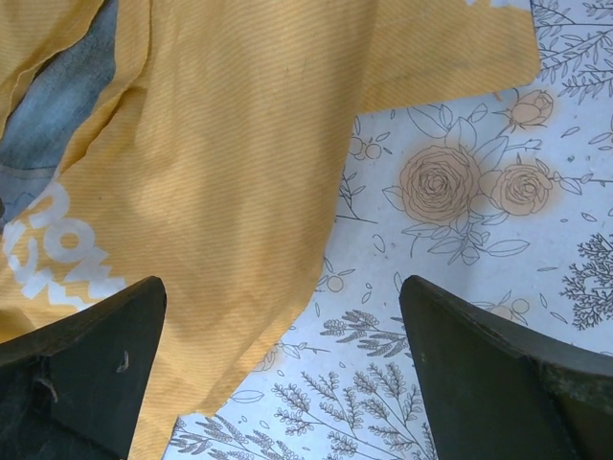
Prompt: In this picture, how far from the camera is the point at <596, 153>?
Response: Looks like 208 millimeters.

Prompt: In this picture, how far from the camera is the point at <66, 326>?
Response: Looks like 93 millimeters.

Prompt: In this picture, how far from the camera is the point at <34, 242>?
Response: Looks like 213 millimeters.

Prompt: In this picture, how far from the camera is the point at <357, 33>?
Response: Looks like 185 millimeters.

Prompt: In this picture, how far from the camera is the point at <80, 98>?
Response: Looks like 236 millimeters.

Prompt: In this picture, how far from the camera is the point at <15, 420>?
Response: Looks like 64 millimeters.

